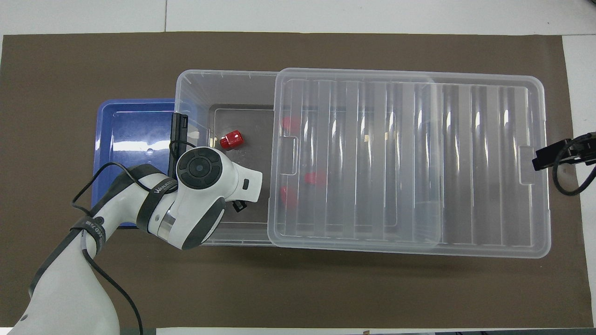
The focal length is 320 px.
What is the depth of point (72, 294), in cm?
37.6
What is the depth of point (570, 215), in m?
0.84
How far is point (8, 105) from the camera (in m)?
0.88
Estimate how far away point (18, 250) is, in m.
0.84
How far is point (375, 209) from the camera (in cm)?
67.0
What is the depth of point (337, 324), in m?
0.81
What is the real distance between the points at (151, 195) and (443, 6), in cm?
92.0
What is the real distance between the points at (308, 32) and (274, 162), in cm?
44.0
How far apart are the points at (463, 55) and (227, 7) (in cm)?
68.0
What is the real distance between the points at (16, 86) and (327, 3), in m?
0.90
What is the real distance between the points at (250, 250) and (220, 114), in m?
0.38
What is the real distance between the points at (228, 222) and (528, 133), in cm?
72.4
